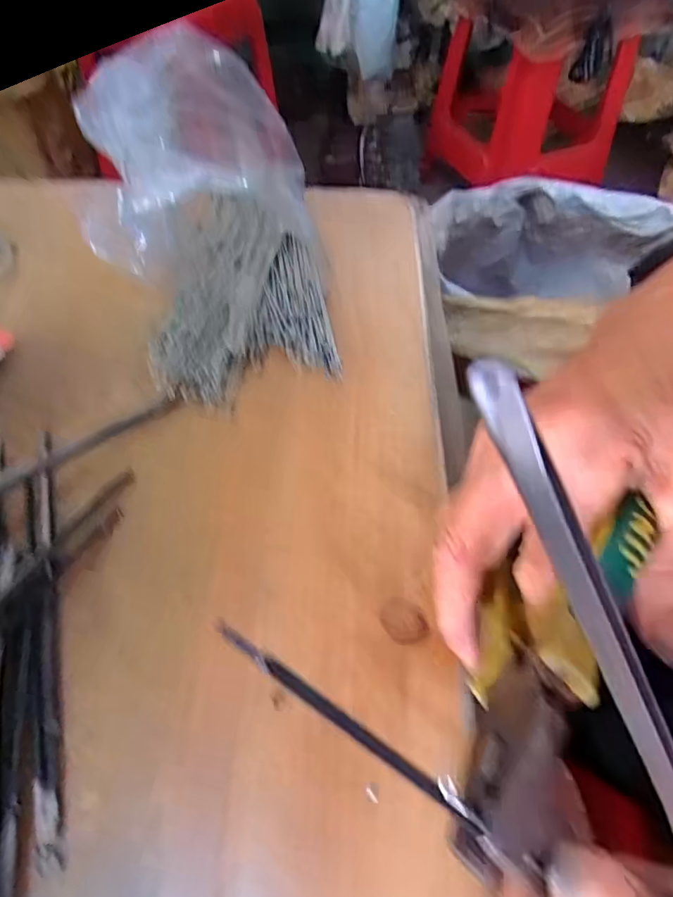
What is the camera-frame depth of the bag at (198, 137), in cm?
33.6
